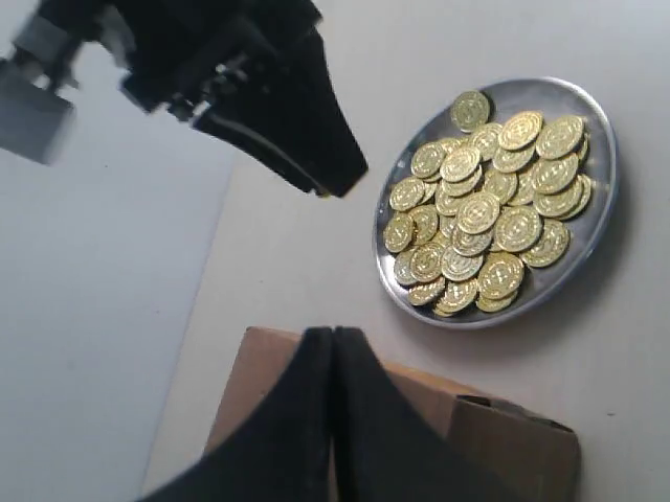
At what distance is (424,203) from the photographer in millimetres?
435

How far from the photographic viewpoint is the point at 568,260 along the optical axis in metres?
0.323

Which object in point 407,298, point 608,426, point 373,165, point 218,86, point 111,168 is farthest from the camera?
point 111,168

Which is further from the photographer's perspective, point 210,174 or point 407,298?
point 210,174

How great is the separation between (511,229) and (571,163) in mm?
58

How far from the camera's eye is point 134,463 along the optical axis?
0.623 m

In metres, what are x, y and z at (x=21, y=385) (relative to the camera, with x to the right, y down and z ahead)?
(-0.333, 0.169, 0.557)

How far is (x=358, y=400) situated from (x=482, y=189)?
33.9 cm

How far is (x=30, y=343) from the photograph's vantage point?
22.37 inches

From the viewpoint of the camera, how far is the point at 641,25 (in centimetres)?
35.7

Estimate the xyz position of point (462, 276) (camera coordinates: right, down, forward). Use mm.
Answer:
(94, 35, 374)

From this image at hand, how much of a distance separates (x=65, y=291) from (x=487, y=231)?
481mm

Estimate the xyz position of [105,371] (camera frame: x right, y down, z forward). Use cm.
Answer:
(-27.0, 17.1, 61.6)

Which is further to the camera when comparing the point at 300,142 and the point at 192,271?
the point at 192,271

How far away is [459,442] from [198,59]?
19.5 centimetres

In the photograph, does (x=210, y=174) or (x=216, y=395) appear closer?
(x=216, y=395)

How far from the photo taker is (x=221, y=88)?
0.215 meters

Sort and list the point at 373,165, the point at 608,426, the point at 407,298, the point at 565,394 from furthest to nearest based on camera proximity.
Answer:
the point at 373,165 > the point at 407,298 > the point at 565,394 > the point at 608,426

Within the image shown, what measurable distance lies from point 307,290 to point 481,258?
20.5cm

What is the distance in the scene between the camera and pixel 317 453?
69mm

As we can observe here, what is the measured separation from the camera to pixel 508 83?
41.0cm

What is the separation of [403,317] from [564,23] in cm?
26.4

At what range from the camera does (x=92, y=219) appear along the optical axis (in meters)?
0.629
